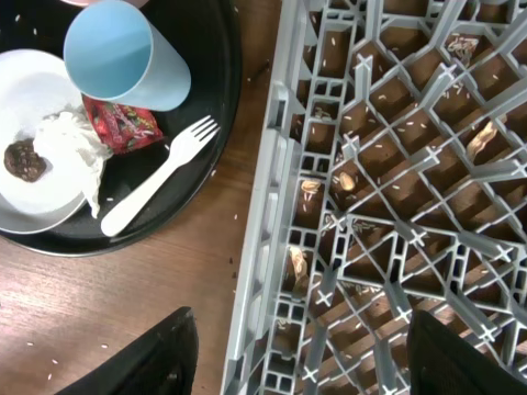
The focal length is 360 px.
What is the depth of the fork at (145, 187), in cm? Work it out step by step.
Physical size: about 16.1 cm
Edge pixels: (102, 231), (212, 119)
Apparent size = sqrt((212 - 102)^2 + (231 - 119)^2) = 157 px
Depth = focal length * physical size / apparent size = 360 * 16.1 / 157 = 36.9 cm
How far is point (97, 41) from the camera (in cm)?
29.0
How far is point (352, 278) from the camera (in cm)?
31.2
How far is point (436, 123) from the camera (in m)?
0.30
